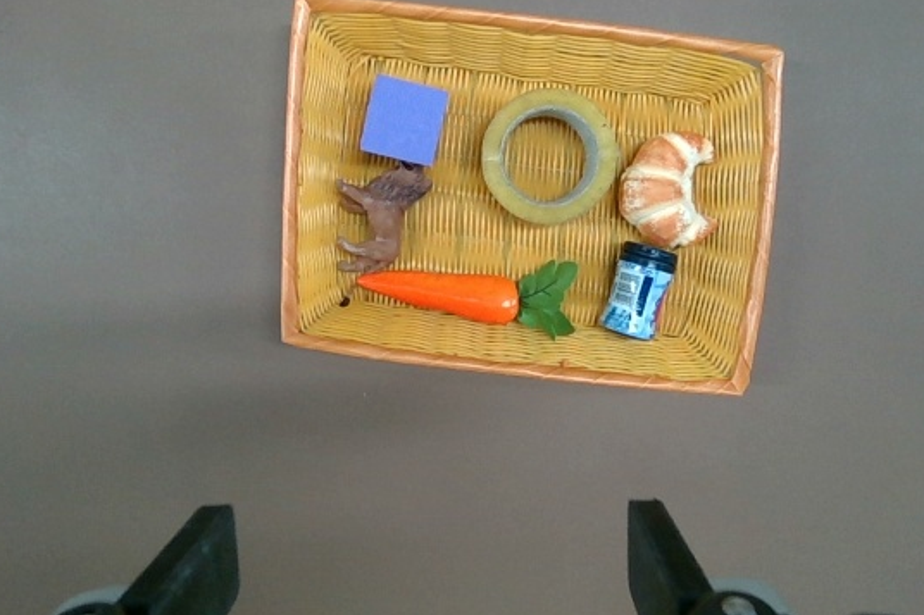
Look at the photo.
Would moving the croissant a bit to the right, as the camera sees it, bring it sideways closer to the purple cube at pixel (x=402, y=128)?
no

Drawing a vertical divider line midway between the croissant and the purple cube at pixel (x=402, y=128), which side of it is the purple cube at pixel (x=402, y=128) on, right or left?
left

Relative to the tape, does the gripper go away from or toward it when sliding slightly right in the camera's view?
toward

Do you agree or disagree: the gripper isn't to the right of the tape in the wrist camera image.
agree

